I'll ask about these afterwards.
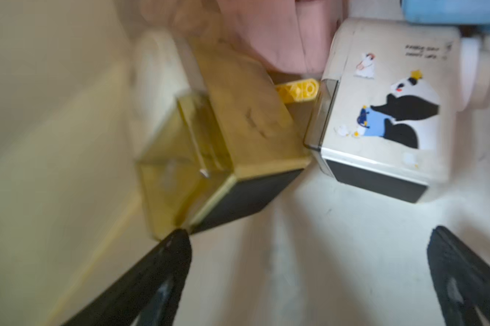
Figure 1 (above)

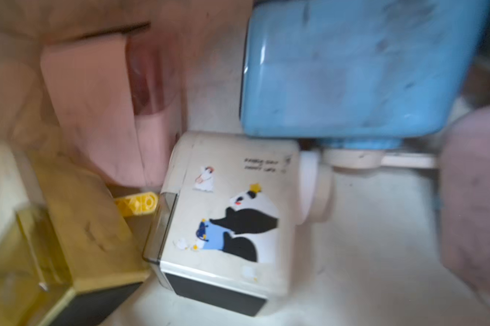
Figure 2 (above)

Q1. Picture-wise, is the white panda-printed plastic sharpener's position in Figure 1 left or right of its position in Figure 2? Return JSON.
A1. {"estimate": "right"}

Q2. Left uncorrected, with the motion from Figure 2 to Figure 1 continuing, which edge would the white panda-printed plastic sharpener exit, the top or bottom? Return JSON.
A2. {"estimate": "top"}

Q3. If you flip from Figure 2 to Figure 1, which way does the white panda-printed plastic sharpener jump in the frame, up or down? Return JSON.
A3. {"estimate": "up"}

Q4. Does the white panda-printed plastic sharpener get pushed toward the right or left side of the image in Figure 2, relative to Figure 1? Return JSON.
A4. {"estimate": "left"}

